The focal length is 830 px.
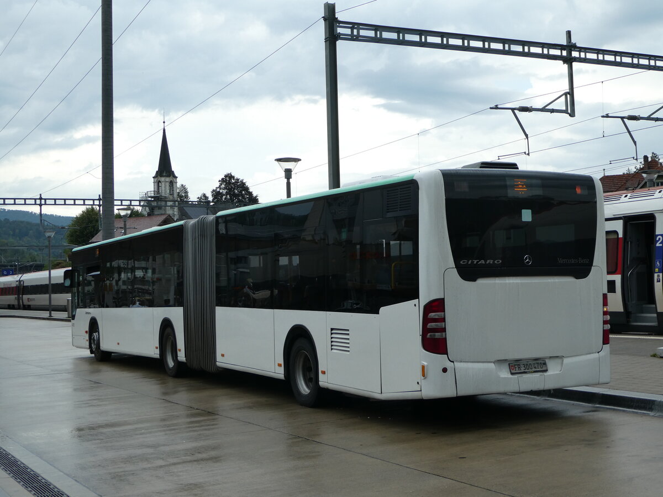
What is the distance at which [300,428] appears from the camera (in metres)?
9.14

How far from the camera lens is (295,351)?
10820 mm

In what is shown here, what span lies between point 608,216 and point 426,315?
12969 mm

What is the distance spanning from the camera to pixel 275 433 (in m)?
8.84

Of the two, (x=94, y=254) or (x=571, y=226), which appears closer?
(x=571, y=226)

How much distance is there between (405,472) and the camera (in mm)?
6770

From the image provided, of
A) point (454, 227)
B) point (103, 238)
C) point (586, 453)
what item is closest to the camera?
point (586, 453)

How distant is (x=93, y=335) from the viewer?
19844mm

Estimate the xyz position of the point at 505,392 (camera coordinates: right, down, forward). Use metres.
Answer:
(1.82, 1.50, 8.61)

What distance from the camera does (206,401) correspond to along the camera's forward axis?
38.4 ft

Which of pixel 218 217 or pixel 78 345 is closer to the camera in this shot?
pixel 218 217

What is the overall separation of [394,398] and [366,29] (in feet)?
31.9

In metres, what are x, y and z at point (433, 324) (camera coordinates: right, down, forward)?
(1.03, 0.78, 8.38)

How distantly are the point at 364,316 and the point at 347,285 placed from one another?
514 millimetres

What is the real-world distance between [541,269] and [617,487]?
3.35 meters

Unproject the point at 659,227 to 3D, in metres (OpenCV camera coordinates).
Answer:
(7.36, -0.46, 18.52)

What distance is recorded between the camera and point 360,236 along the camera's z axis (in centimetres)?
943

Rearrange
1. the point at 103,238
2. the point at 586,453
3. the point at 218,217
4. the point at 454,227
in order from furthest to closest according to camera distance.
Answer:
the point at 103,238, the point at 218,217, the point at 454,227, the point at 586,453

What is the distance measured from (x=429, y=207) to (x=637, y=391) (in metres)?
3.60

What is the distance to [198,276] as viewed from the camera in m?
13.9

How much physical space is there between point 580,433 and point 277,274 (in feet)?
15.7

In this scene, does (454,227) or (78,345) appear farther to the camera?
(78,345)

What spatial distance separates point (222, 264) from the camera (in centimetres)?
1312
